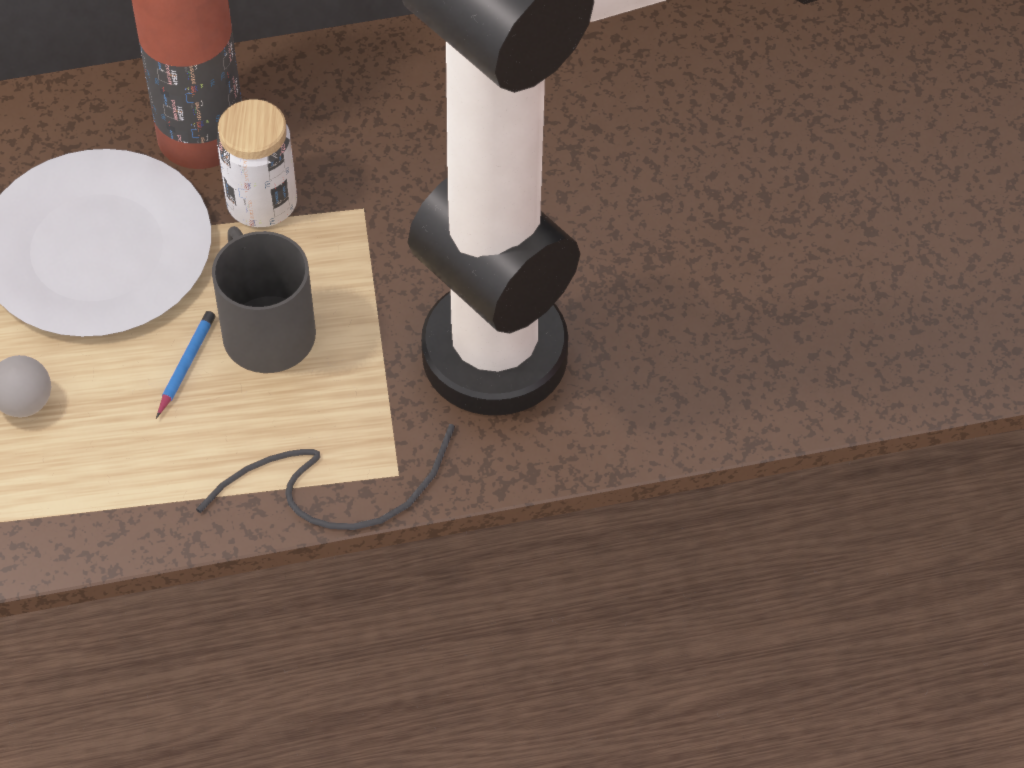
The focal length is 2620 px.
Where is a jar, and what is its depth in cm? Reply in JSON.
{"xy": [256, 163], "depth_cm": 244.2}
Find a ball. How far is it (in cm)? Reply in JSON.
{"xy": [23, 386], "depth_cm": 236.8}
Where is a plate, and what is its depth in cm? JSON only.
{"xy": [99, 242], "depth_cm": 251.4}
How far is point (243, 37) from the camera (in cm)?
284.0
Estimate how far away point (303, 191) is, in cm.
255.4
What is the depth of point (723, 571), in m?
3.404
